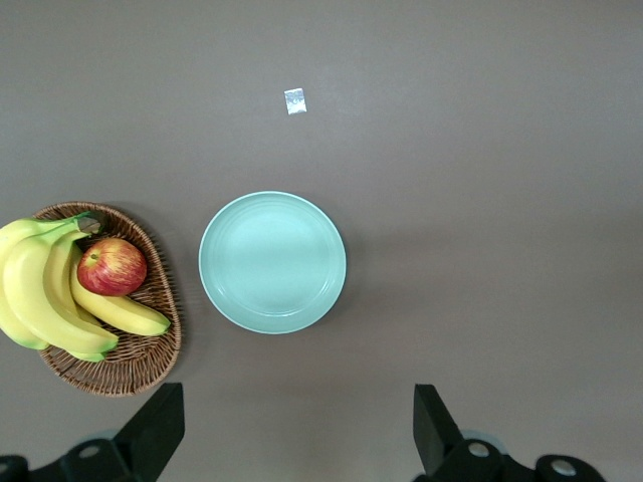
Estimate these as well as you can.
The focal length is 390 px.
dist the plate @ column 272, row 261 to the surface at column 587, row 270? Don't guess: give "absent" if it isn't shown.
0.446 metres
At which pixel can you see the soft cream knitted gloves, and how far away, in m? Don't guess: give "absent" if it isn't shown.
absent
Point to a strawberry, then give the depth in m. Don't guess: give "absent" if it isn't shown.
absent
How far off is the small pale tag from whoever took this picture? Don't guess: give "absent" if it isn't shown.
0.503 metres
